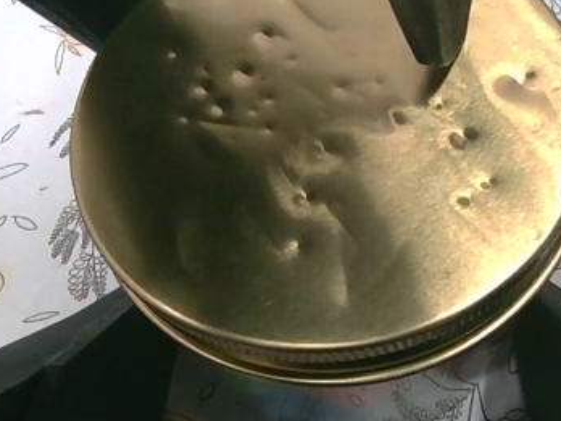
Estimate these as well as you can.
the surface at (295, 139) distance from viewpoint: 96 millimetres
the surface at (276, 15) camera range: 108 millimetres
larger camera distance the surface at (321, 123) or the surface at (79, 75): the surface at (79, 75)
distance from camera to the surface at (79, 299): 162 millimetres
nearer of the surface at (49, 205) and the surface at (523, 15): the surface at (523, 15)
